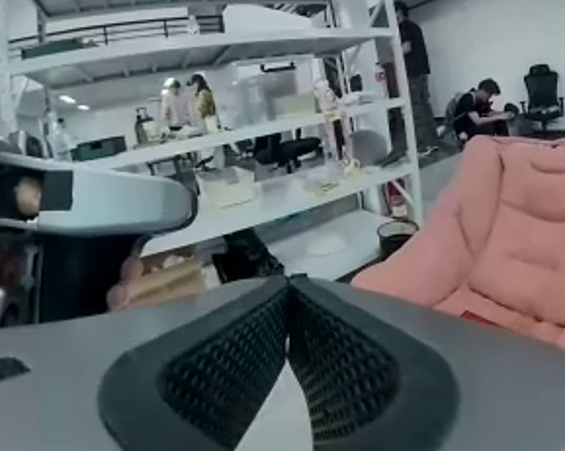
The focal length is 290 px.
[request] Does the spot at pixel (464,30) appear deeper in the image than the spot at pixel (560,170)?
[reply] Yes
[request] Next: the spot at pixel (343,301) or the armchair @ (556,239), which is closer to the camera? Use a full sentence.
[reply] The nearer to the camera, of the spot at pixel (343,301) and the armchair @ (556,239), is the spot at pixel (343,301).
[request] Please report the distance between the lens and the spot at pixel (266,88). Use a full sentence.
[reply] From the lens, the spot at pixel (266,88) is about 123.4 cm away.
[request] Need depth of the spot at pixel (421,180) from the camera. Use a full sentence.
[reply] Looking through the camera, the spot at pixel (421,180) is about 269.4 cm away.
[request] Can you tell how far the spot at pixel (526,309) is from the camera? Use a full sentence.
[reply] The estimated depth of the spot at pixel (526,309) from the camera is 71.4 cm.
